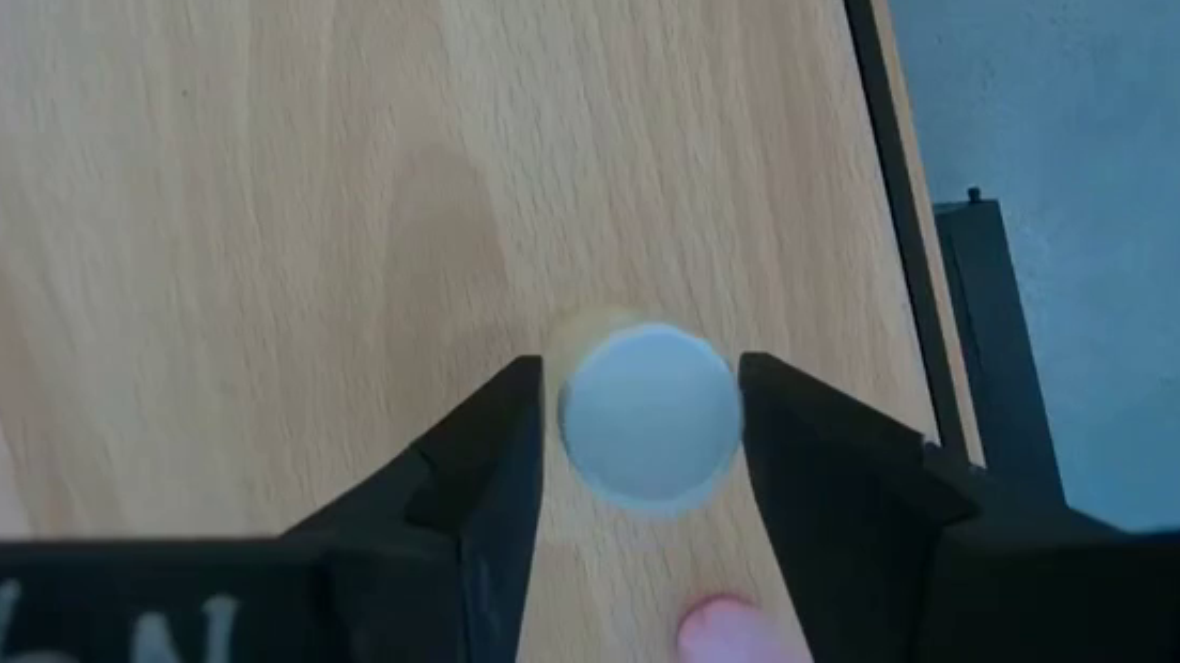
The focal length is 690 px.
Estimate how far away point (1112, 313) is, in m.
1.15
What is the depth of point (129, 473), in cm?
15.0
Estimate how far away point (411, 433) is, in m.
0.16
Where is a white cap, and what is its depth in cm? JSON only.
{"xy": [648, 392], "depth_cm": 9.5}
